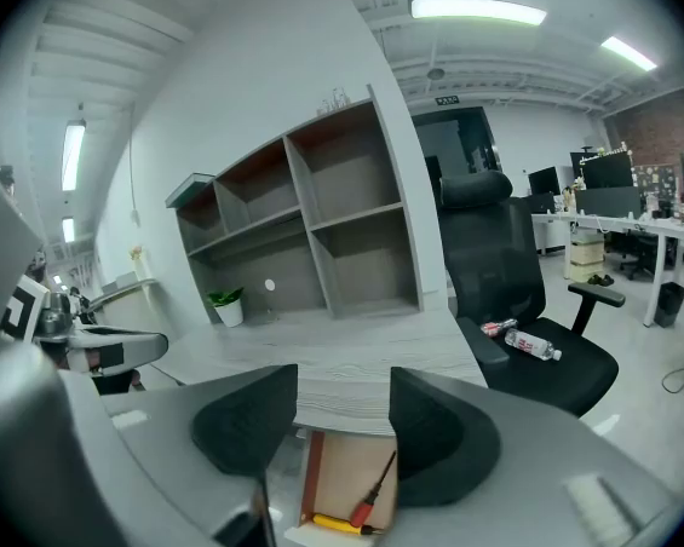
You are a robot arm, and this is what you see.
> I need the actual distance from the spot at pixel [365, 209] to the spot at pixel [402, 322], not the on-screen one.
36.4 centimetres.
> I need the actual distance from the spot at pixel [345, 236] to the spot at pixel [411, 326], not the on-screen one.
35.4 centimetres.
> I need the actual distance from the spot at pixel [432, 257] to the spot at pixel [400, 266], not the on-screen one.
10.9 centimetres.
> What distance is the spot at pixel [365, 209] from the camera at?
57.5 centimetres.
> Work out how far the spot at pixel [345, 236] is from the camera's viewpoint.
61.4 centimetres.
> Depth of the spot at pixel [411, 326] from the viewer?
42.8 centimetres.
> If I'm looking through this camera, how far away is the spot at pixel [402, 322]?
45.3 centimetres.
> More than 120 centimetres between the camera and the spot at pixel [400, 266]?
No.
